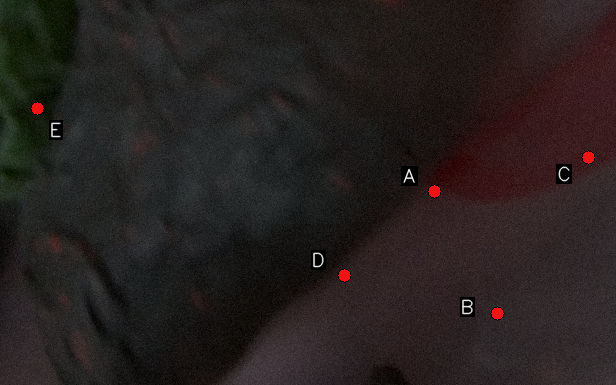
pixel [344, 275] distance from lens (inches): 4
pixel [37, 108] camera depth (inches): 3
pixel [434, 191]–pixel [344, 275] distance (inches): 1
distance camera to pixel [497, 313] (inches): 4
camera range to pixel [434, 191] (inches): 4
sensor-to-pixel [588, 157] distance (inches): 4
